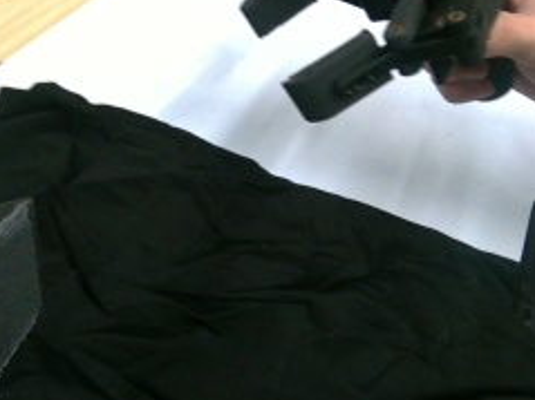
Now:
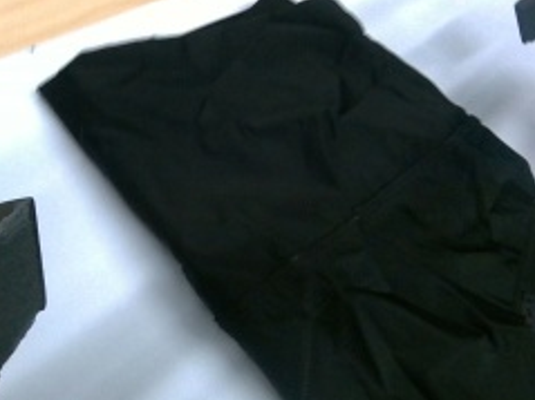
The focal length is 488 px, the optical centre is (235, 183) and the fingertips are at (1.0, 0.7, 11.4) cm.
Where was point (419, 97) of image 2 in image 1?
[146, 139]
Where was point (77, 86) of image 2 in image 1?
out of view
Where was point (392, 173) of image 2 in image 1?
[120, 216]
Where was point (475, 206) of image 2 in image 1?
[203, 217]
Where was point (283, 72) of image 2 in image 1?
[17, 161]
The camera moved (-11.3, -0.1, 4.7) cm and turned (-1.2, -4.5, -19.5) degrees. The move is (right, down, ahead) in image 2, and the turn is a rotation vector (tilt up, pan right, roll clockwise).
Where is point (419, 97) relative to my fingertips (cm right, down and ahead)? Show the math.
In image 1: (146, 139)
Lens distortion: small
Corrected for the turn = (146, 139) rotated by (1.2, 4.5, 19.5) degrees = (205, 109)
Disparity in x = 205 − 419 = -214 px
Pixels from centre = 205 − 235 = -30 px
Depth = (focal length × move right − pixels from centre × move ahead) ÷ disparity = (488 × (-11.3) − (-30) × 4.7) ÷ (-214) = (-5514.4 − (-141)) ÷ (-214) = -5373.4 ÷ (-214) = 25.1 cm
Right of the camera = (x − centre x) × depth ÷ focal length = (419 − 235) × 25.1 ÷ 488 = 9.5 cm
Down from the camera = (y − centre y) × depth ÷ focal length = (97 − 183) × 25.1 ÷ 488 = -4.4 cm
Offset = (right, down, depth) − fingertips = (9.5, -4.4, 25.1) − (1.0, 0.7, 11.4) = (8.5, -5.1, 13.7) cm
Between the fingers? no
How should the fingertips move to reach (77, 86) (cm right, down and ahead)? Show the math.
In image 1: out of view, so can't triangulate
Depth by eye ≈ 19.1 cm
Right of the camera = (x − centre x) × depth ÷ focal length = (77 − 235) × 19.1 ÷ 488 = -6.2 cm
Down from the camera = (y − centre y) × depth ÷ focal length = (86 − 183) × 19.1 ÷ 488 = -3.8 cm
Offset = (right, down, depth) − fingertips = (-6.2, -3.8, 19.1) − (1.0, 0.7, 11.4) = (-7.2, -4.5, 7.7) cm
Between the fingers? no
